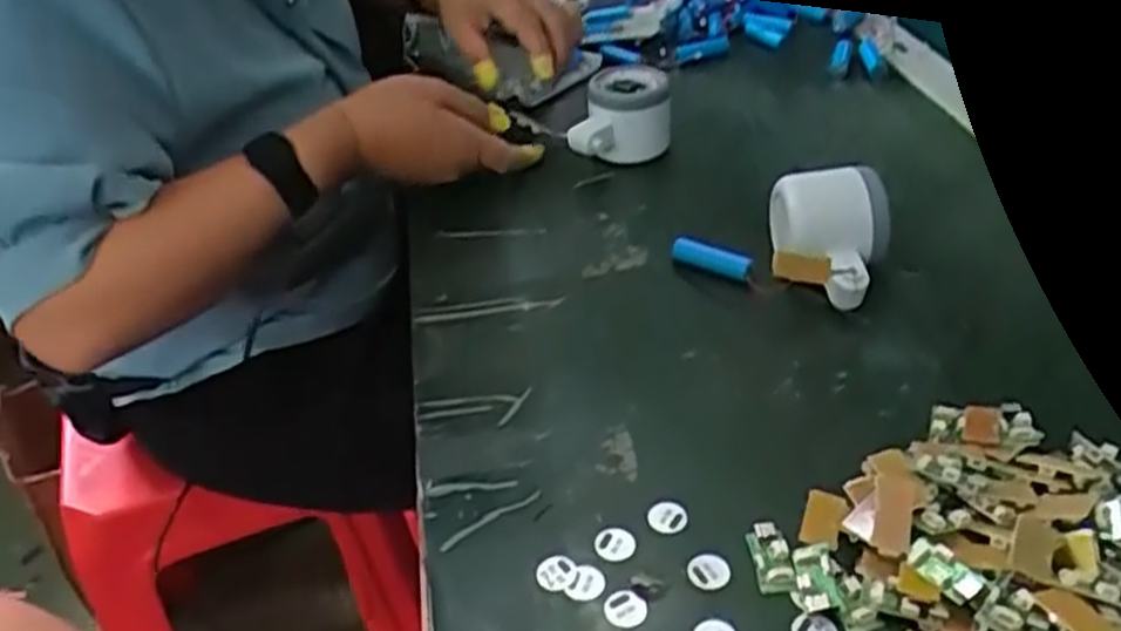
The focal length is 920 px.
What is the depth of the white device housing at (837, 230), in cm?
54.9
